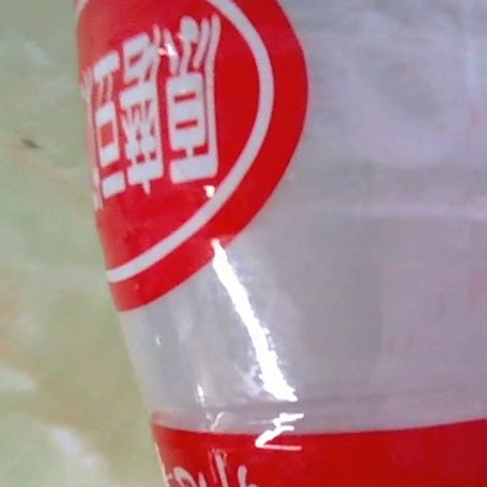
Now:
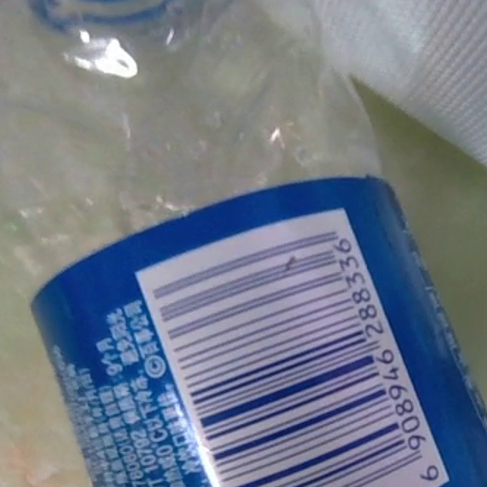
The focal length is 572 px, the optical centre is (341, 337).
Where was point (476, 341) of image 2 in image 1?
out of view
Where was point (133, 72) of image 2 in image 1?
out of view
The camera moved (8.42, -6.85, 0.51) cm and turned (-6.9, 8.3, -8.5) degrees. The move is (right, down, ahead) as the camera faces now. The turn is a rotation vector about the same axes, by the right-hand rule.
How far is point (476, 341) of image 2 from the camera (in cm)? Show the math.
Match in image 1: out of view, so can't triangulate
Depth by eye: about 11.7 cm
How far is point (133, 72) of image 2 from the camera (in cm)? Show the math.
Match in image 1: out of view, so can't triangulate
Depth by eye: about 11.1 cm
